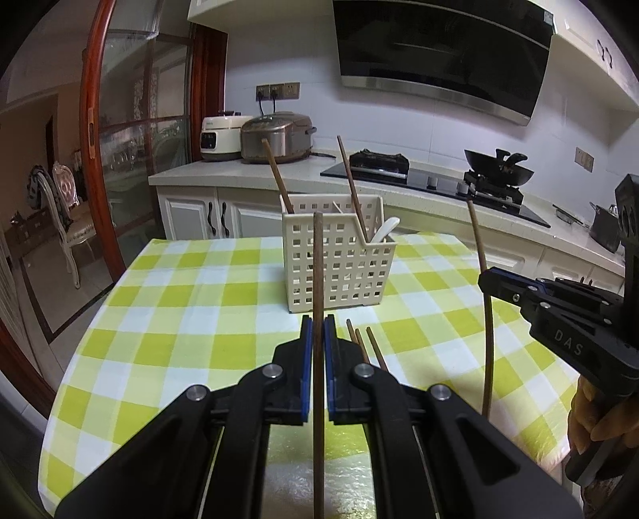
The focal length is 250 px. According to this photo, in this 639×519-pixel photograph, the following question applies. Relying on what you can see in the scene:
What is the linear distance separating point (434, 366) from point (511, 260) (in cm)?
57.3

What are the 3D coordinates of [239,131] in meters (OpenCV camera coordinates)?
(-0.365, -0.599, 0.973)

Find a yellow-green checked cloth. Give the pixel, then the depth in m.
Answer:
(179, 319), 0.312 m

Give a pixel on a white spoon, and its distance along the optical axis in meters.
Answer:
[385,229], 0.331 meters

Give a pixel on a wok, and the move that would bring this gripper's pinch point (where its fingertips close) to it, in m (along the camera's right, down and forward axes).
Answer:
[497, 170], offset (0.609, -0.350, 0.502)

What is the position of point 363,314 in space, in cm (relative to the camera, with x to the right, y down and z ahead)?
(6.4, 7.5, 34.9)

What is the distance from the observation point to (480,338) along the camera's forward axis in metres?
0.301

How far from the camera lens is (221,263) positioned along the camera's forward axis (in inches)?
17.60

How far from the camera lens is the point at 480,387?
9.05 inches

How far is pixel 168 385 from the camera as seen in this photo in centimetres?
22.0

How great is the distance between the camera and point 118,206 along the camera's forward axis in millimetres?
852

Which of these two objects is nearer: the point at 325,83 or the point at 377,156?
the point at 377,156

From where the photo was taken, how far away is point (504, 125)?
79.8 centimetres

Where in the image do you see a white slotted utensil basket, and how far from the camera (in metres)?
(335, 263), 0.314 metres

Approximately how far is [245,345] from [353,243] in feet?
0.611

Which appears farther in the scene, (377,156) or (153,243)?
(377,156)

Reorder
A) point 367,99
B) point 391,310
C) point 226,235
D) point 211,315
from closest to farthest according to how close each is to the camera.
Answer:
point 211,315 → point 391,310 → point 226,235 → point 367,99

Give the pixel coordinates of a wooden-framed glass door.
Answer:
[132, 139]

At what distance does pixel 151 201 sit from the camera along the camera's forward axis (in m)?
1.063

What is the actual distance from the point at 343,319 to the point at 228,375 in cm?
17.2

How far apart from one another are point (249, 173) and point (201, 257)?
1.376ft

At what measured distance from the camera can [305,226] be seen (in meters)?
0.275

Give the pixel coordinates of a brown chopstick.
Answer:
(318, 272)
